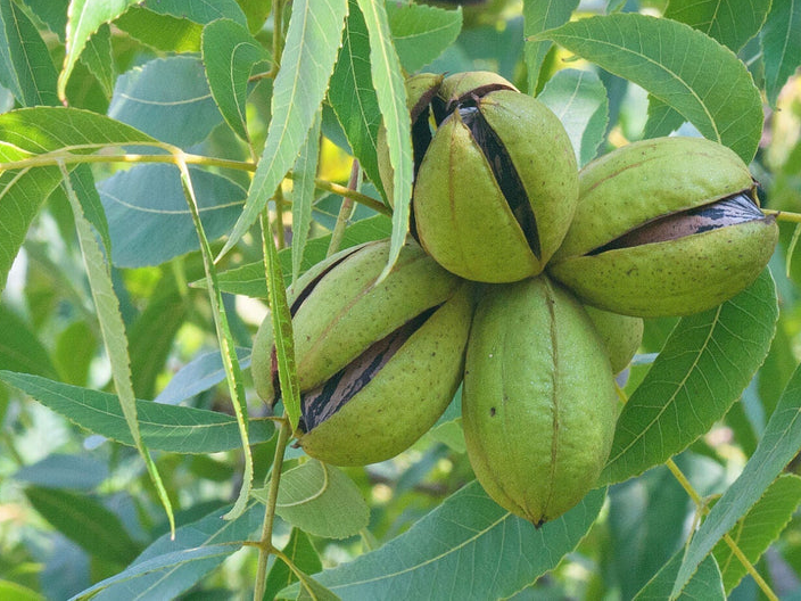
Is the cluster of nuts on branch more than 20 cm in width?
no
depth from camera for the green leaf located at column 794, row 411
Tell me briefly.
Roughly 32.9 cm.
